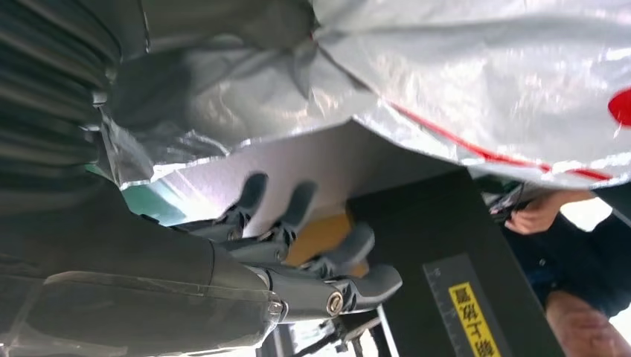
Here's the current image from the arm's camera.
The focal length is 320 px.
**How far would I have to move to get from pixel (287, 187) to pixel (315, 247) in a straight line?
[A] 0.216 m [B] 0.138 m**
A

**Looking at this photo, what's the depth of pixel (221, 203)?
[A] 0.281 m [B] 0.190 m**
A

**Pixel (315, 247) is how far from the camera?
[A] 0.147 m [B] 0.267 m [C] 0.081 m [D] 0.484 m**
D

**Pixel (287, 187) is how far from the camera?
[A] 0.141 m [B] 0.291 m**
B

